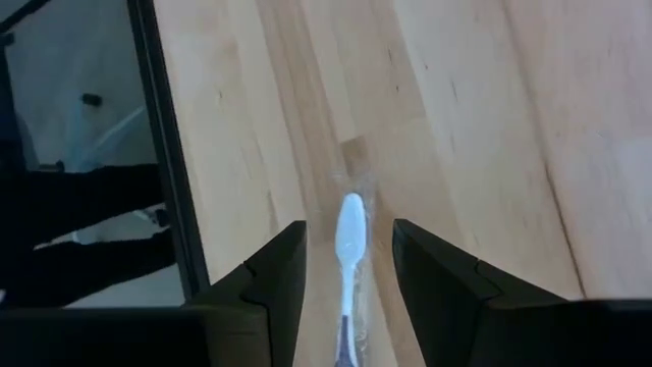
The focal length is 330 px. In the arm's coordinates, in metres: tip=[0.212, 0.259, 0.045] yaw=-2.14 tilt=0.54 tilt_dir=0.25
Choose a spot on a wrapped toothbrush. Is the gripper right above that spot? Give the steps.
Wrapped toothbrush: pixel (349, 229)
Spot straight below the gripper: (391, 221)
Error right in the picture ≈ -0.017 m
Error up in the picture ≈ -0.004 m
Picture right, in the arm's axes = (cos(yaw), sin(yaw)) = (cos(-2.14), sin(-2.14)) = (-0.539, -0.842)
Picture up, in the arm's axes = (-sin(yaw), cos(yaw)) = (0.842, -0.539)
Move = error right · picture right + error up · picture up = -0.017 · (-0.539, -0.842) + (-0.004) · (0.842, -0.539) = (0.006, 0.016) m
New position = tip + move = (0.212, 0.259) + (0.006, 0.016) = (0.218, 0.275) m
Length of the move = √(0.006² + 0.016²) = 0.017 m
Lined up (within 0.02 m)? 0.017 < 0.02, so yes
